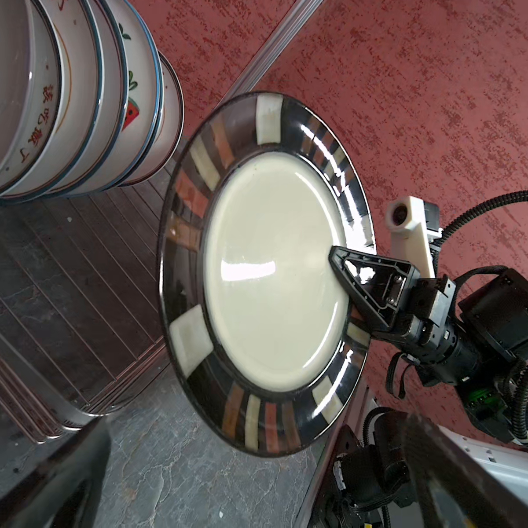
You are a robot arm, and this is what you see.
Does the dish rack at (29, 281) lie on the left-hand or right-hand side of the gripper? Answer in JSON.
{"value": "left"}
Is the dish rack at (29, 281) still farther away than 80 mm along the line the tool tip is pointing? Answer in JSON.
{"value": true}
